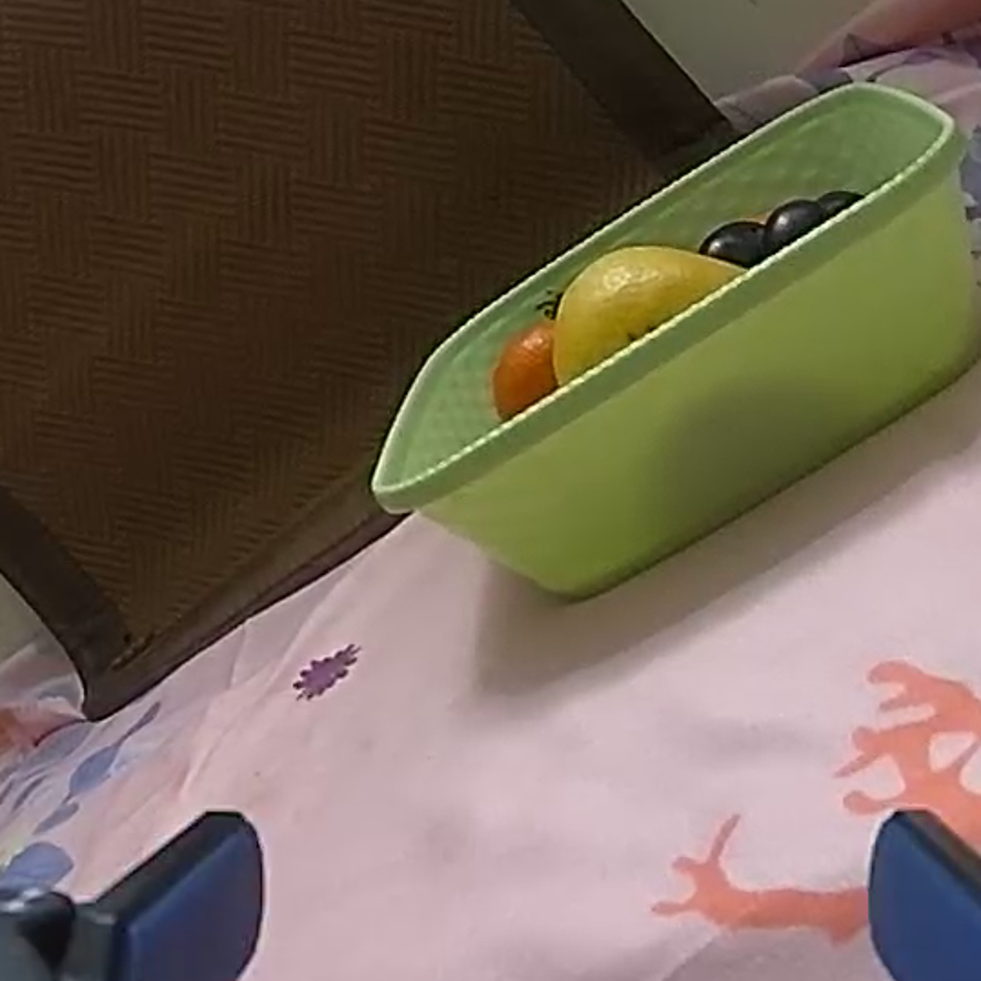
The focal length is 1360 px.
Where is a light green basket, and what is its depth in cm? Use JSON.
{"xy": [819, 346], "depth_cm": 31.3}
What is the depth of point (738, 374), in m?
0.31
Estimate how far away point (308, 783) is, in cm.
36.5
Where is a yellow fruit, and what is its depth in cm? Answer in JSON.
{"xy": [627, 288], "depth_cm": 32.9}
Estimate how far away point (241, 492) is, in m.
0.61
